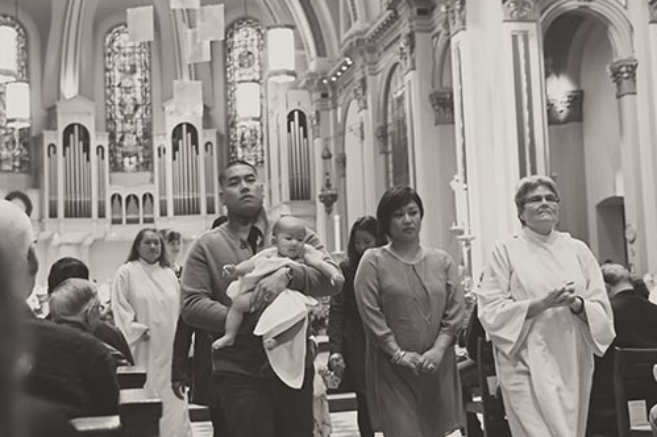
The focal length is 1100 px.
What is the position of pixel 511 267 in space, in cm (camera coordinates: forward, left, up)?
(500, -83, -22)

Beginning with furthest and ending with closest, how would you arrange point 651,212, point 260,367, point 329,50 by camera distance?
point 329,50, point 651,212, point 260,367

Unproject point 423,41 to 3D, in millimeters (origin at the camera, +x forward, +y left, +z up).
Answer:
(17633, -1528, 2854)

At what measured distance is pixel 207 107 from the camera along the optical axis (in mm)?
27166

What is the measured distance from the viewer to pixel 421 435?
15.2 feet

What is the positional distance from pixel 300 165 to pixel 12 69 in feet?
30.0

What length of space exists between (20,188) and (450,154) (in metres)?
12.8

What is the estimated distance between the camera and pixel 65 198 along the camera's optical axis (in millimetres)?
25939

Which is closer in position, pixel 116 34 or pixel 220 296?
pixel 220 296

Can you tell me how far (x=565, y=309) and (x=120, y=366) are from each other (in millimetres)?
2271

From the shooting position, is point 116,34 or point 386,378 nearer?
point 386,378

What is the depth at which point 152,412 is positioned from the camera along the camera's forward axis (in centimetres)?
280

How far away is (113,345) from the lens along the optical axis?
249 inches

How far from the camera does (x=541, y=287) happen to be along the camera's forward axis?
193 inches

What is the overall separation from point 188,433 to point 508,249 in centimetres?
338

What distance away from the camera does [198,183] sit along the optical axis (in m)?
26.4

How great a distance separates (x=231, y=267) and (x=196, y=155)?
73.3ft

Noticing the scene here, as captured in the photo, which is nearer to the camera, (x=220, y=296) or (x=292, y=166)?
(x=220, y=296)

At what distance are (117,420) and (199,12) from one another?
9.39m

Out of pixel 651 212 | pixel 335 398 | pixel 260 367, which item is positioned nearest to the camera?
pixel 260 367

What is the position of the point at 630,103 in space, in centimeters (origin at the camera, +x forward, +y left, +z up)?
(1516, -418, 160)

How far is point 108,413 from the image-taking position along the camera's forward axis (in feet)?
8.98

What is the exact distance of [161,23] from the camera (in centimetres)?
2666
